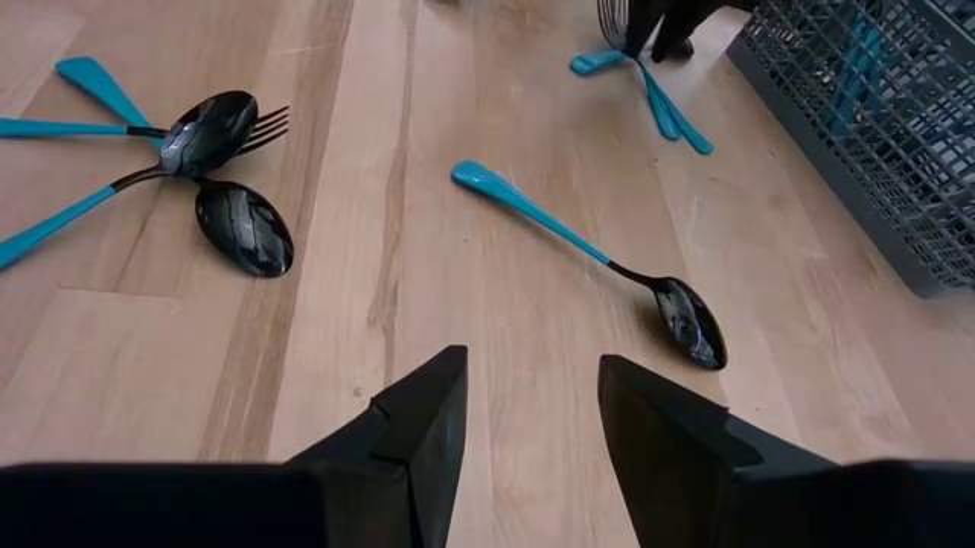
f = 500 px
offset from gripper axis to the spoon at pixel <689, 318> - Right 103 mm; down 66 mm.
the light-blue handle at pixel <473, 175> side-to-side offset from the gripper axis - Left 21 mm.
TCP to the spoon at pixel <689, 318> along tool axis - 159 mm.
